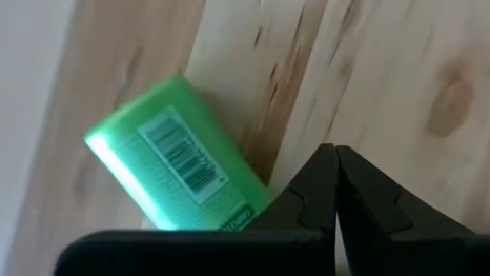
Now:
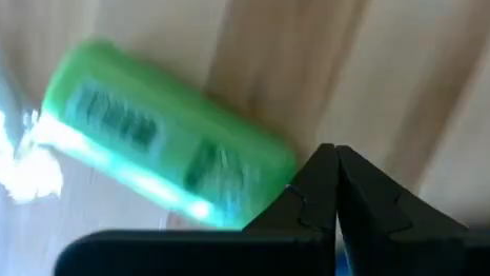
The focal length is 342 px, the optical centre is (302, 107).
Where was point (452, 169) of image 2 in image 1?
hidden
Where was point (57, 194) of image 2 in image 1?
out of view
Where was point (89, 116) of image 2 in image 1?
moved
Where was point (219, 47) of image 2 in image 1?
[37, 139]
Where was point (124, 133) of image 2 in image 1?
moved
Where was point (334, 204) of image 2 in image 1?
on the gripper
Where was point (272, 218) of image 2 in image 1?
on the gripper
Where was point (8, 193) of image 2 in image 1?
out of view
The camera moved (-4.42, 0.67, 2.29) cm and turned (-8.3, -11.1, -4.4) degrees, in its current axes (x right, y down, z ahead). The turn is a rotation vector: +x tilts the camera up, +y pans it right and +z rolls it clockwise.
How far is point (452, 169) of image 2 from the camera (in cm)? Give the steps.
Match in image 1: hidden, so can't triangulate
Estimated depth ~ 12.8 cm
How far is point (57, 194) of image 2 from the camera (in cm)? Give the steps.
Match in image 1: out of view, so can't triangulate
Estimated depth ~ 14.2 cm
